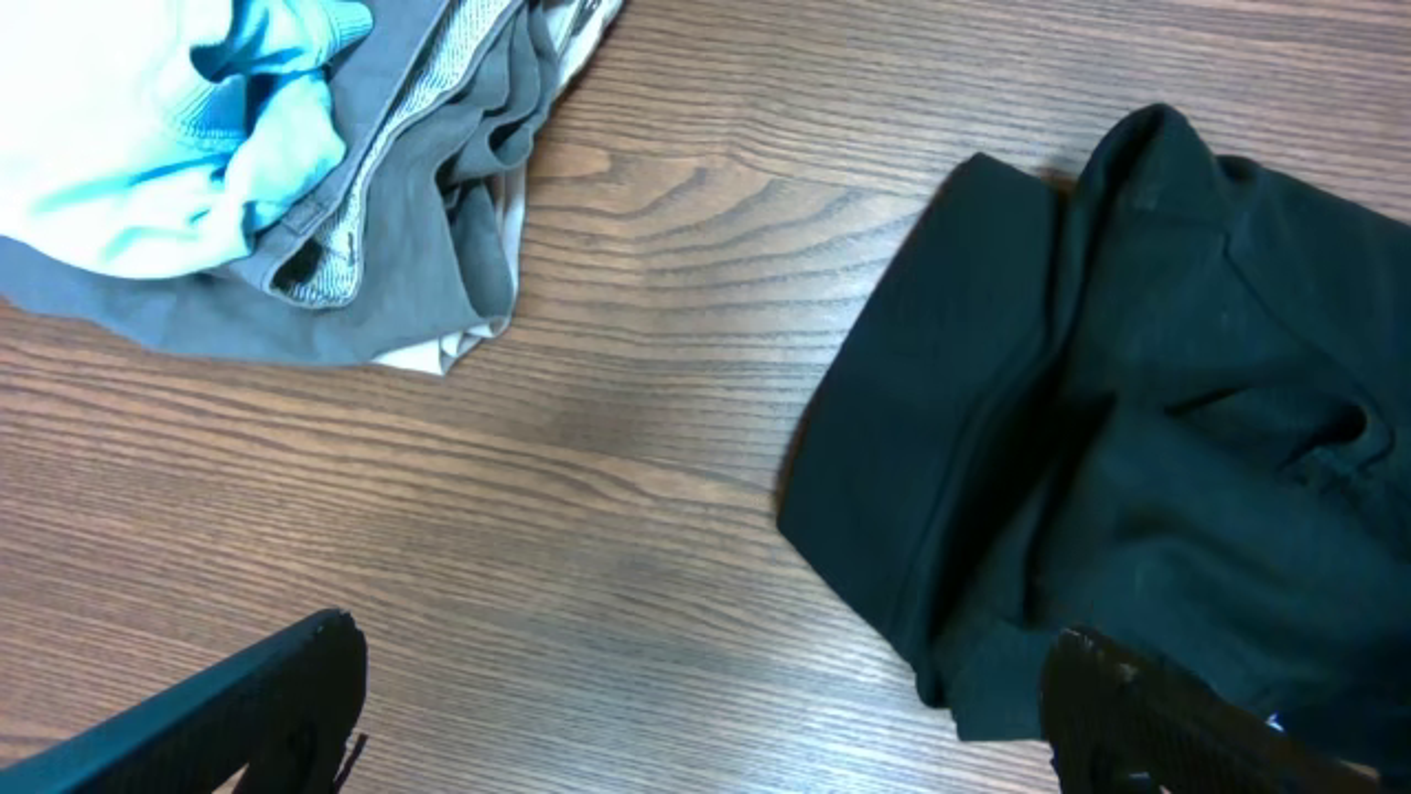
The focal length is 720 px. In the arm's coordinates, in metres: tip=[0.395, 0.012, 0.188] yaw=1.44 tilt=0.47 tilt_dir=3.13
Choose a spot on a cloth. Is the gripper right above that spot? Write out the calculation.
Cloth: pixel (1099, 455)
Spot straight below the gripper: (734, 489)
Gap right in the image ~ 0.112 m
Gap up in the image ~ 0.020 m
Image right, in the arm's axes = (cos(yaw), sin(yaw)) = (cos(1.44), sin(1.44)) = (0.130, 0.991)
Image up, in the arm's axes = (-sin(yaw), cos(yaw)) = (-0.991, 0.130)
Move = gap right * image right + gap up * image up = 0.112 * (0.130, 0.991) + 0.020 * (-0.991, 0.130) = (-0.005, 0.114) m
New position = tip + move = (0.395, 0.012) + (-0.005, 0.114) = (0.390, 0.126) m
Length of the move = sqrt((-0.005)**2 + 0.114**2) = 0.114 m
Lined up (within 0.02 m)? 0.114 >= 0.02, so no
